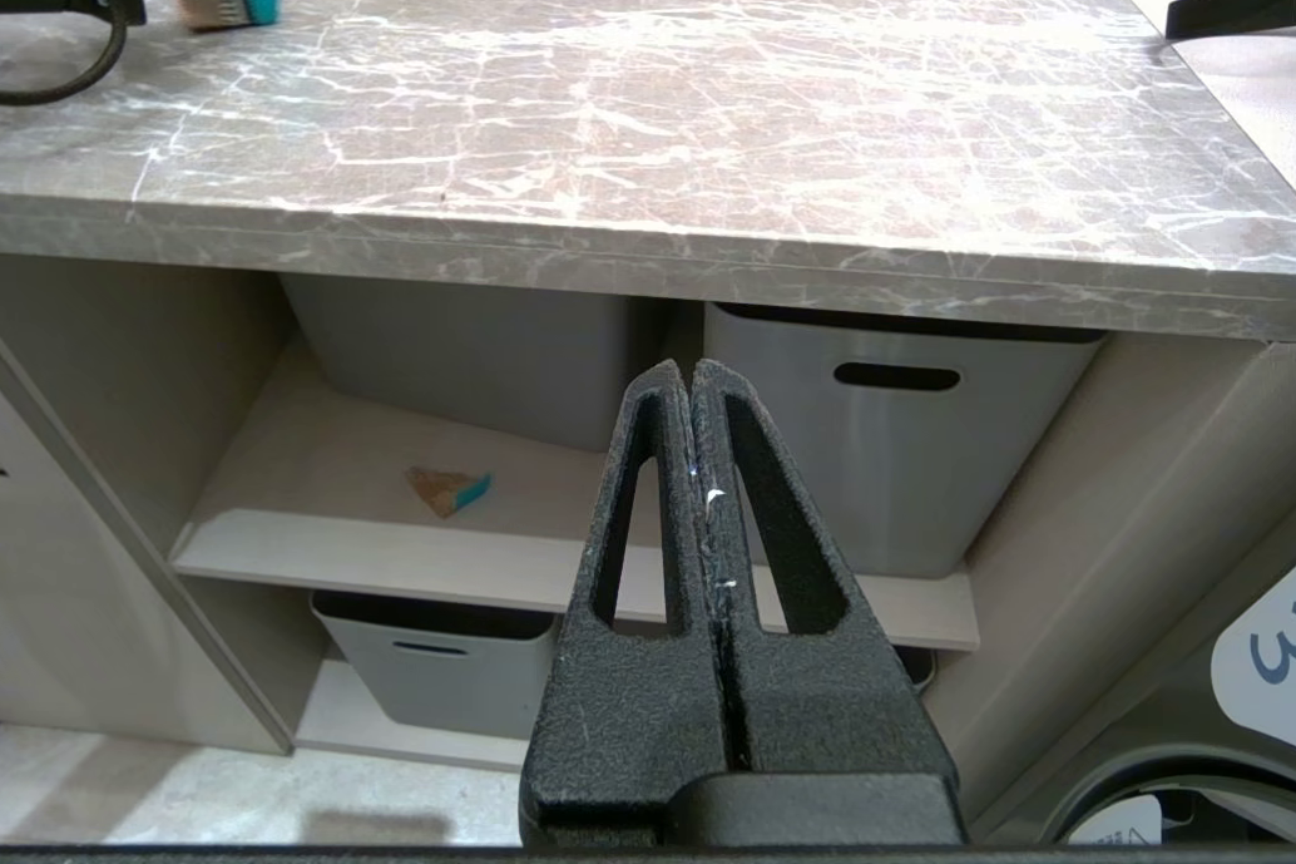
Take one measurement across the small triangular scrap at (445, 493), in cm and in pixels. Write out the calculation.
Physical size ≈ 6.6 cm
Edge pixels: (412, 489), (479, 497)
Apparent size = √((479 - 412)² + (497 - 489)²) = 67 px
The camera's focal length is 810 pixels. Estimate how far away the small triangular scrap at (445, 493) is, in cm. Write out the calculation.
Distance = focal length · physical size / apparent size = 810 · 6.6 / 67 = 79.8 cm
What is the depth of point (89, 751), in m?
1.03
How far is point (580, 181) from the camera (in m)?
0.37
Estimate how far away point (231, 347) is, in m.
0.81
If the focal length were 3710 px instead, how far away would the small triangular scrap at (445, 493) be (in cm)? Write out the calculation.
Distance = focal length · physical size / apparent size = 3710 · 6.6 / 67 = 365.5 cm
